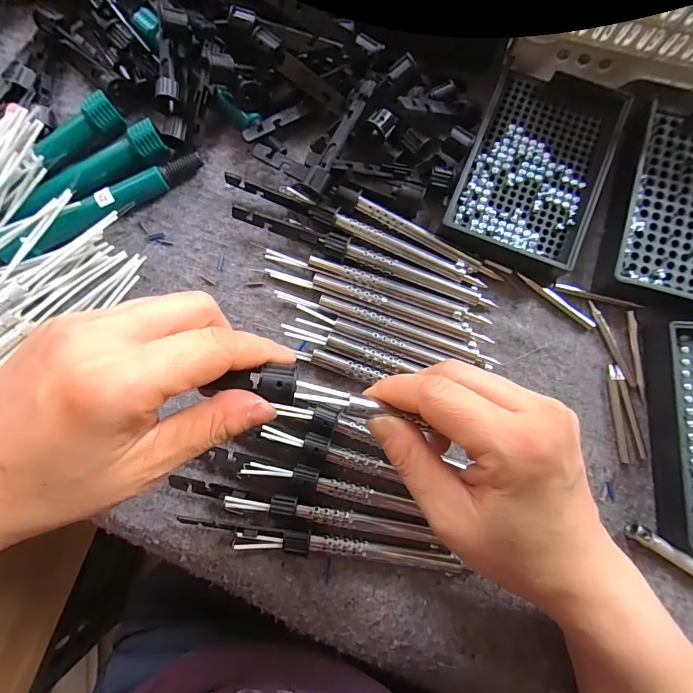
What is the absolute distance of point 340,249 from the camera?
0.865ft

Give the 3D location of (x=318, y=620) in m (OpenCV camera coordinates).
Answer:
(-0.018, 0.177, 0.247)

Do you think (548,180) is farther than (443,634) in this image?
Yes

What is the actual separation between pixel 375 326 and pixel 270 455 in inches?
4.44

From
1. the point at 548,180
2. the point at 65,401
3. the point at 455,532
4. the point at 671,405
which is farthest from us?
the point at 548,180

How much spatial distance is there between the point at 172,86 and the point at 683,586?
0.476m

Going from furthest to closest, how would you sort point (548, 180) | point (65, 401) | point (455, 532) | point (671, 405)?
point (548, 180), point (671, 405), point (455, 532), point (65, 401)

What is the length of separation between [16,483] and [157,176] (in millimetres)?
222

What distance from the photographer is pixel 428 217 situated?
27.8cm

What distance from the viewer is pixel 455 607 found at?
0.246 m

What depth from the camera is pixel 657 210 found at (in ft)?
0.856

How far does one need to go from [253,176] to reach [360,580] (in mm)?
292

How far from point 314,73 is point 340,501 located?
11.58 inches

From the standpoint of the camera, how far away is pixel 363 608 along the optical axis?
0.244m

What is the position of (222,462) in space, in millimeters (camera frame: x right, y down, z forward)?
(-82, 76, 253)

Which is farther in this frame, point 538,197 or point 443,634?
point 538,197

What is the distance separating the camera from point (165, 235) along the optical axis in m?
0.281

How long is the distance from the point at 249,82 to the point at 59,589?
605 millimetres

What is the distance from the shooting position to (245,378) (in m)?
0.178

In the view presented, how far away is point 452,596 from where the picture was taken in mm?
247

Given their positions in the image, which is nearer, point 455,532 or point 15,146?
point 455,532

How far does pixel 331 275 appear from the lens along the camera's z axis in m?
0.265

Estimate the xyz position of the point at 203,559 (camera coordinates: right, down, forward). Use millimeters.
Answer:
(-95, 142, 255)
